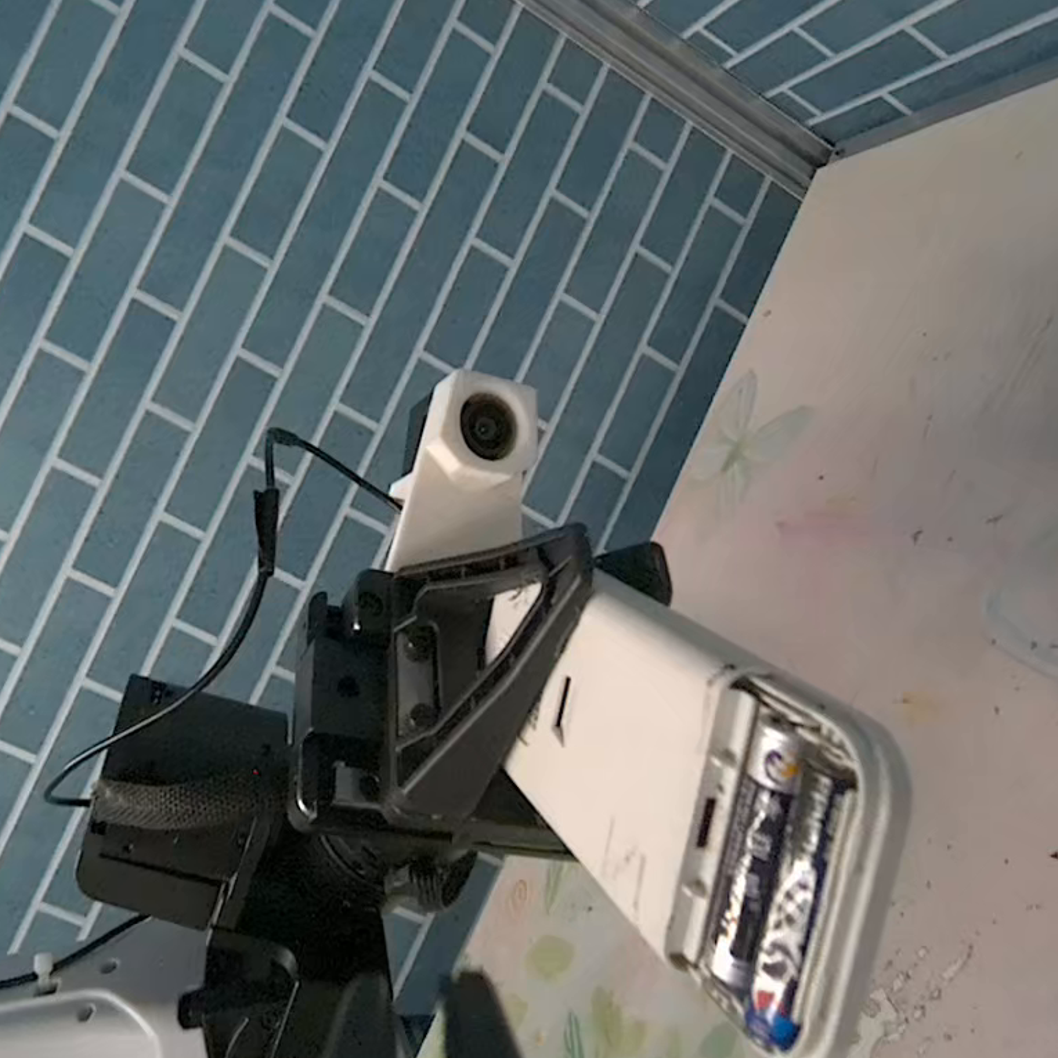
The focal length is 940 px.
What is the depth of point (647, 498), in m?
0.78
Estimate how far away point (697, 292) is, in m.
0.78
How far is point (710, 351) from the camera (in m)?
0.79
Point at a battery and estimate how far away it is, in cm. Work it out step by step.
Pixel: (747, 877)
Endpoints: (720, 987), (783, 723)
Size in pixels = sqrt((783 - 720)**2 + (987 - 723)**2) = 271 px
Actual size ~ 4.4 cm
Depth = focal length * actual size / size in pixels = 940 * 4.4 / 271 = 15.3 cm
